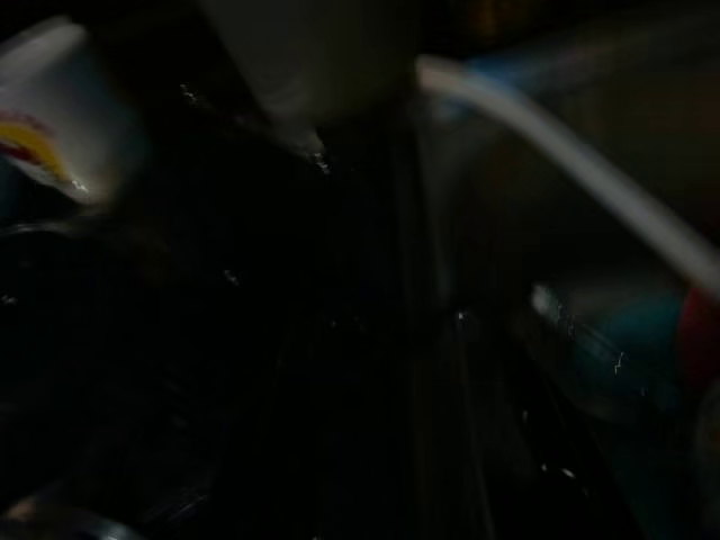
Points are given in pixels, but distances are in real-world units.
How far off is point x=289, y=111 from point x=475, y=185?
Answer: Just about 114 millimetres.
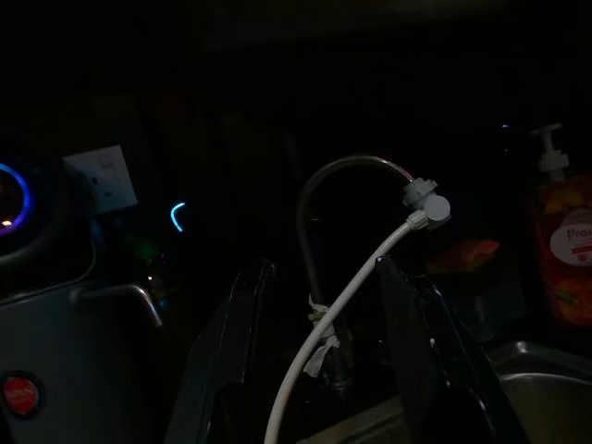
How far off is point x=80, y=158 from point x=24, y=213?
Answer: Just about 137 millimetres.
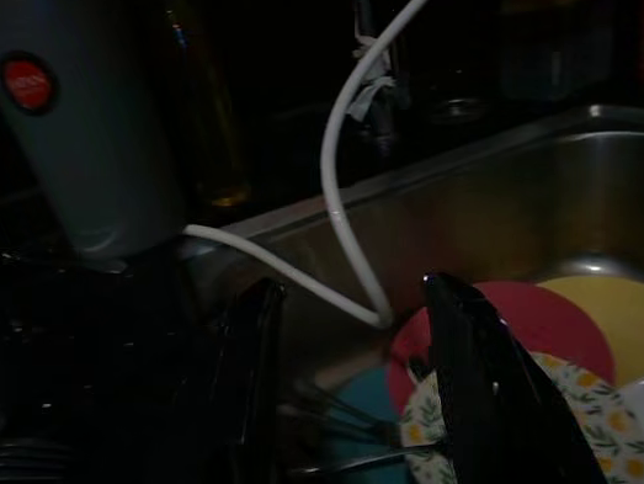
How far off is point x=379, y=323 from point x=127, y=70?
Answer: Just about 281 millimetres.
